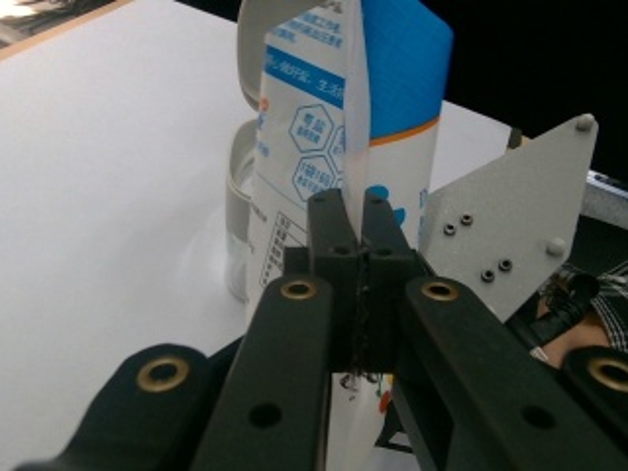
Question: What distance separates the surface at (236,207) from the surface at (26,71)?
Answer: Roughly 14.0 inches.

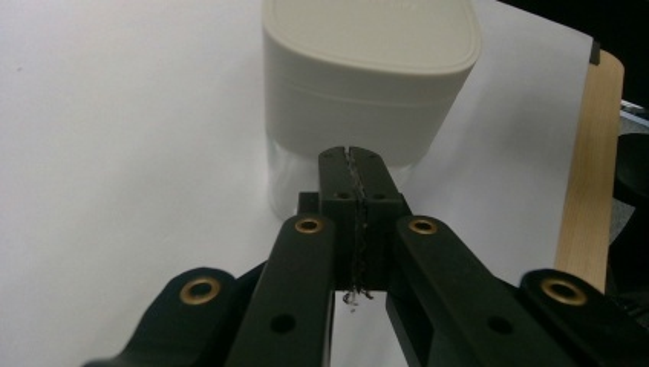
Question: What distance separates the surface at (101,118) from the surface at (97,167)?
Answer: Roughly 1.6 inches.

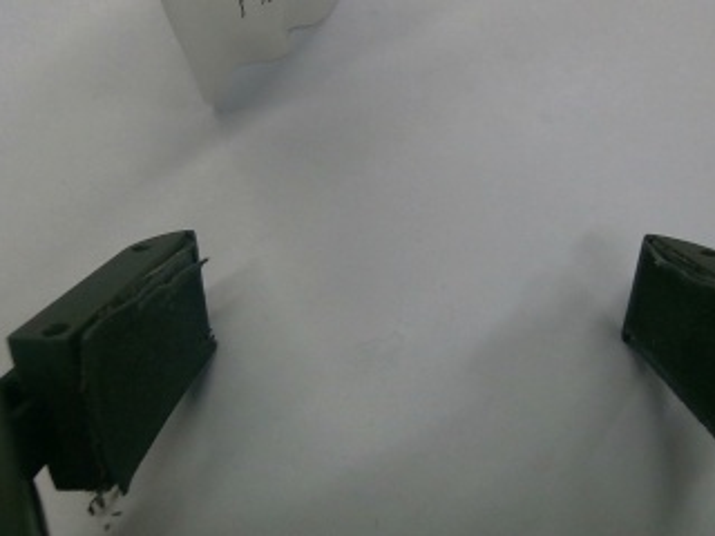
Question: What distance separates the surface at (631,503) from the surface at (530,403)?
Answer: Roughly 0.9 inches.

